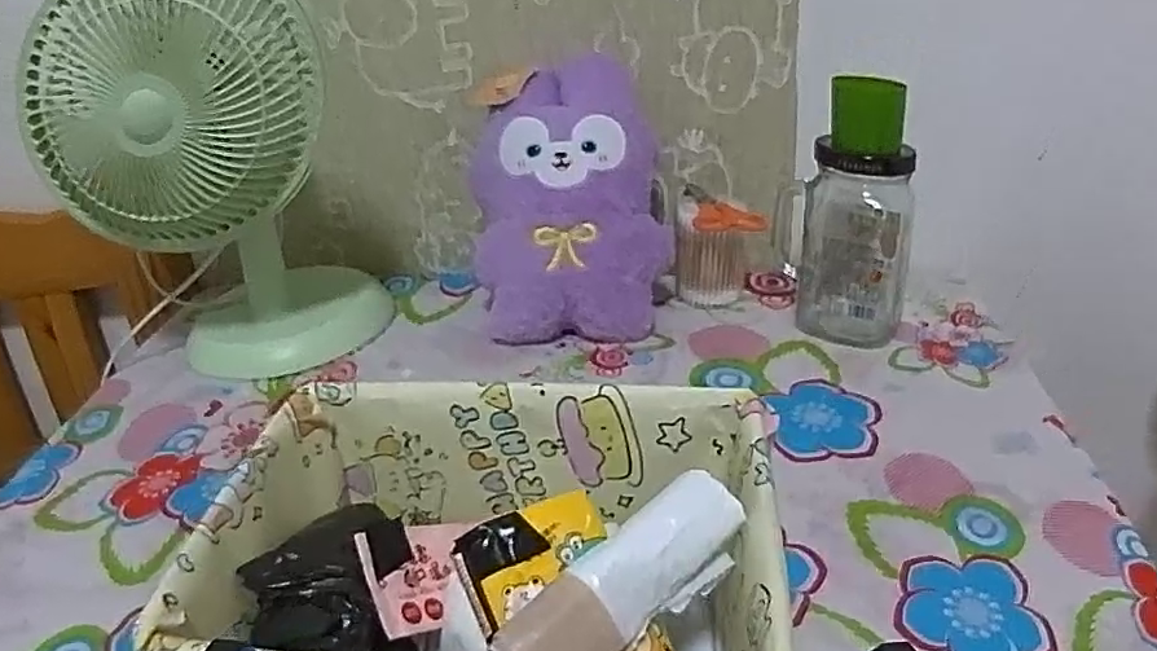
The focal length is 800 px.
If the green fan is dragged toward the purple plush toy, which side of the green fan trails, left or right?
Left

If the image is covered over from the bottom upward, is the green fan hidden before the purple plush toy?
No

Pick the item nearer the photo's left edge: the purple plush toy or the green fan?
The green fan

